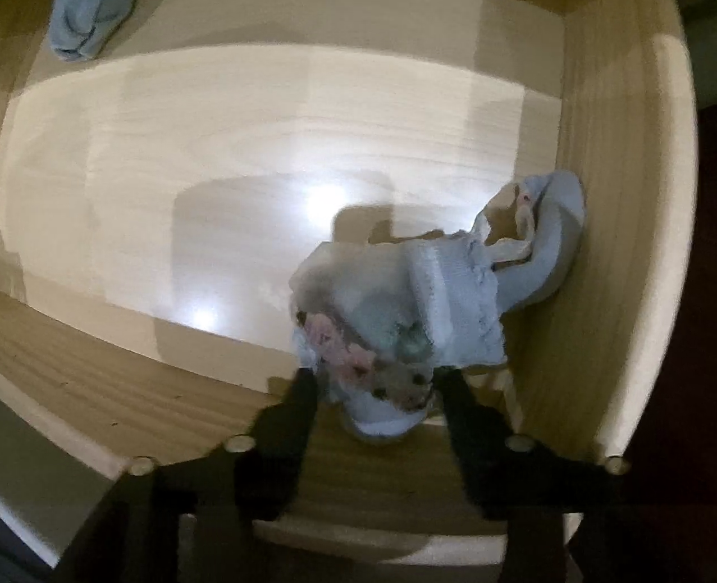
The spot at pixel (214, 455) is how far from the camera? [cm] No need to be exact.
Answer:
The depth is 7 cm.
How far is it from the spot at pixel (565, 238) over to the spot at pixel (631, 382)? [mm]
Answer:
Close to 54 mm.
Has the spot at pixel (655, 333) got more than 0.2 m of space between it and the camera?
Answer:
No.
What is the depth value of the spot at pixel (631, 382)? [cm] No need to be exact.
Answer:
7 cm, roughly.
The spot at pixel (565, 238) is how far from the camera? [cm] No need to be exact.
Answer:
Somewhere near 10 cm.
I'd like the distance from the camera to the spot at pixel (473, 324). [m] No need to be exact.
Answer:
0.11 m.
